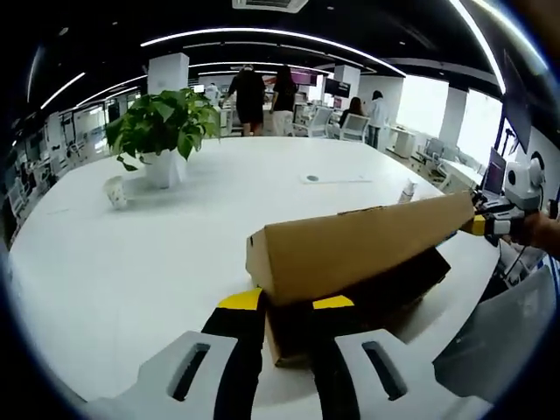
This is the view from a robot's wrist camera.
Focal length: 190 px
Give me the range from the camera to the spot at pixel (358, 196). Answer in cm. 54.2 centimetres
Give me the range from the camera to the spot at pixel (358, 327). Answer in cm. 6.0 centimetres
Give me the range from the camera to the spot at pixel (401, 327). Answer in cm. 20.9 centimetres
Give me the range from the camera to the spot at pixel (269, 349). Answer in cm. 17.8 centimetres
